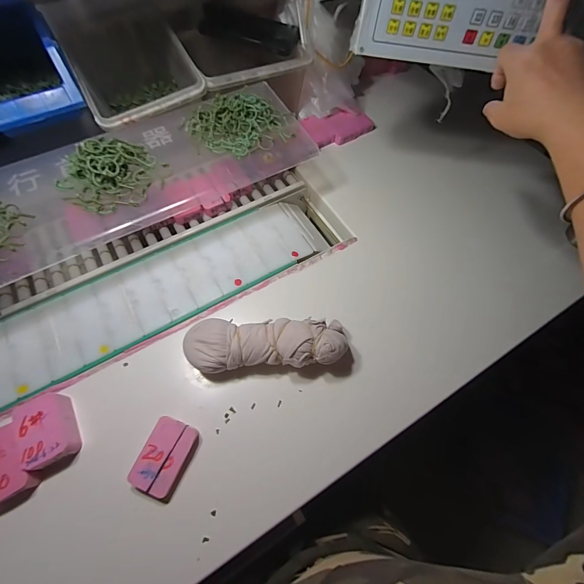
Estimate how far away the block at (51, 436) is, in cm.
34.5
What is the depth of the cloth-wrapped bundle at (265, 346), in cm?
37.9
